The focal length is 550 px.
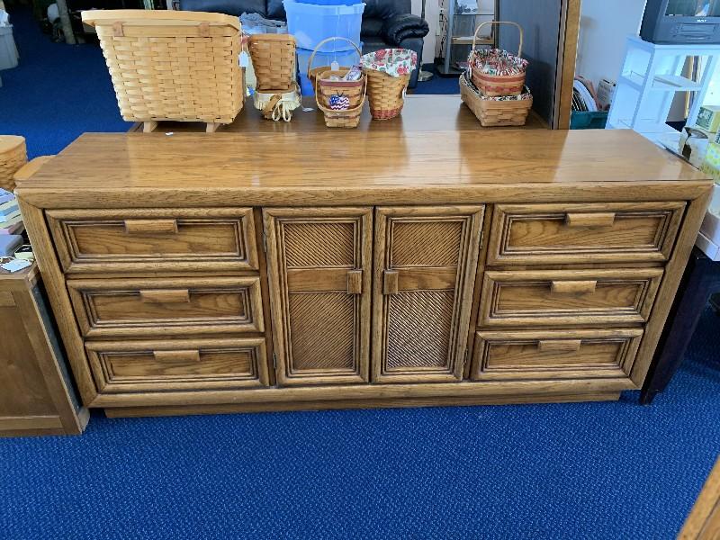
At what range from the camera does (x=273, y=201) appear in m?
1.26

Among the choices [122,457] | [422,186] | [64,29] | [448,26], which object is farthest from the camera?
[64,29]

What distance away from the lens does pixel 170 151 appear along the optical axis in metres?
1.44

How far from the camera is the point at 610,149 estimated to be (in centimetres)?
150

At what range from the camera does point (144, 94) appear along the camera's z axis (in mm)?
1509

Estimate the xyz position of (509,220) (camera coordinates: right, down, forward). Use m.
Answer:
(0.37, -0.12, 1.34)

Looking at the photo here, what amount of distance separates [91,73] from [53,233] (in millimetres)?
4569

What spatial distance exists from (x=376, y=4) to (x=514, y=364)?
4125 mm

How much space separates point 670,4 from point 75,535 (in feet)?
11.1

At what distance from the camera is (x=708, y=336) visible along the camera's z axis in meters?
1.96

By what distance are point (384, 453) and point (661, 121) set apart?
2706 mm

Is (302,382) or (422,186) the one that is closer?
(422,186)

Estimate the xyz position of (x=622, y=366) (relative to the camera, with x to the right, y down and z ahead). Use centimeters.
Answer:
(77, 28, 161)

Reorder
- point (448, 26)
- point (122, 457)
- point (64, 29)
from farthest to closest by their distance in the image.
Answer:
point (64, 29), point (448, 26), point (122, 457)

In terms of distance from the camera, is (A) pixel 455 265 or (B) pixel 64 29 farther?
(B) pixel 64 29

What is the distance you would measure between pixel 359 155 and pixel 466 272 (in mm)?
414

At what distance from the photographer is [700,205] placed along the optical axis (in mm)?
1350

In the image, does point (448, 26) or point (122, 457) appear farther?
point (448, 26)

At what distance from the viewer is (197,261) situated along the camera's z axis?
1352 mm

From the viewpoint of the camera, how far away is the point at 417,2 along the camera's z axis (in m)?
5.10

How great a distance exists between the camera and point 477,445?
1.54m

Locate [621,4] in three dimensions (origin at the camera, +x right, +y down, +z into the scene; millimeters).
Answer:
(1691, -1714, 3533)

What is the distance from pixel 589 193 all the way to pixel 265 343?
2.99ft
